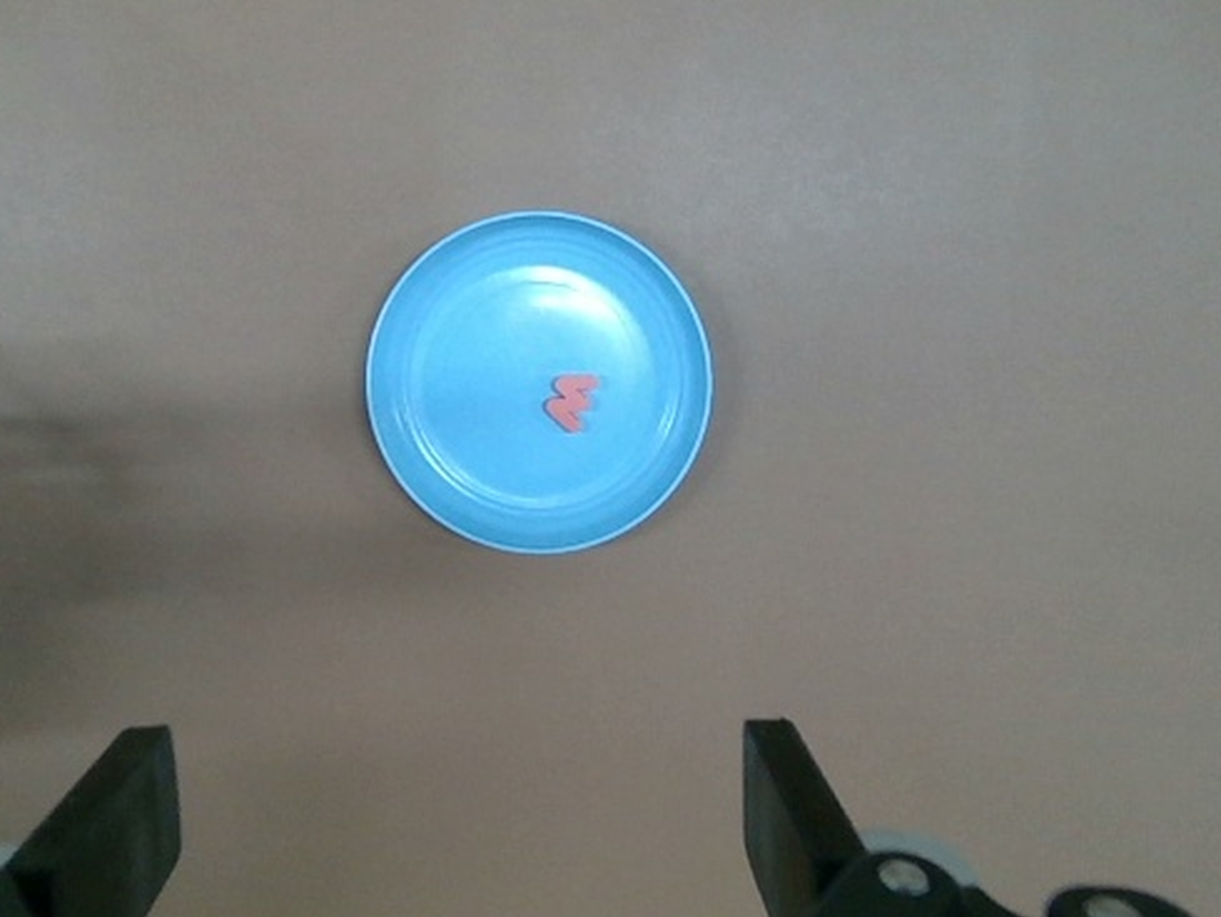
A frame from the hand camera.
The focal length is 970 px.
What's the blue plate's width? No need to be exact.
20 cm
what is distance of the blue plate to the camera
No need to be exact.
57 cm
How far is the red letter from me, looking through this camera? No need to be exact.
57 cm
